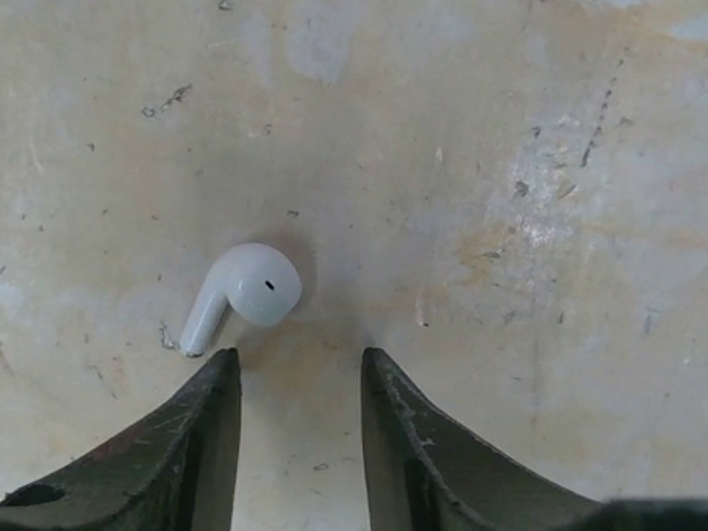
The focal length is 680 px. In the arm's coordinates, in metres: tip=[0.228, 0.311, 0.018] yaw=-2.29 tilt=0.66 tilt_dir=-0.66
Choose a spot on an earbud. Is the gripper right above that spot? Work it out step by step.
Earbud: pixel (252, 283)
Where the gripper would land: (302, 356)
Gap right in the picture ≈ -0.011 m
Gap up in the picture ≈ 0.018 m
Picture right, in the arm's axes = (cos(yaw), sin(yaw)) = (cos(-2.29), sin(-2.29)) = (-0.659, -0.752)
Picture up, in the arm's axes = (-sin(yaw), cos(yaw)) = (0.752, -0.659)
Move = gap right × picture right + gap up × picture up = -0.011 × (-0.659, -0.752) + 0.018 × (0.752, -0.659) = (0.021, -0.004) m
Goal = tip + move = (0.228, 0.311) + (0.021, -0.004) = (0.249, 0.307) m
Distance to move = √(0.021² + (-0.004)²) = 0.021 m
Lined up (within 0.02 m)? 0.021 ≥ 0.02, so no
